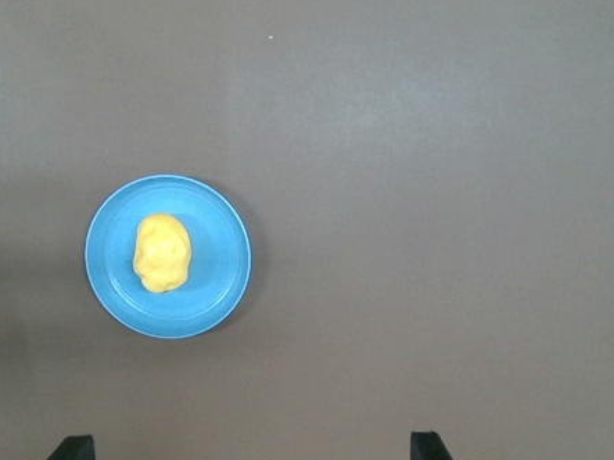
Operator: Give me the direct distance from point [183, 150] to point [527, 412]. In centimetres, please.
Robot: 55.3 cm
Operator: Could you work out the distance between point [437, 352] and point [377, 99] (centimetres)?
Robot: 32.6 cm
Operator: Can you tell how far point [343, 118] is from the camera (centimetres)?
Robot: 65.0 cm
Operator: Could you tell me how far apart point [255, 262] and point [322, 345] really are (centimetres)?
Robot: 13.6 cm
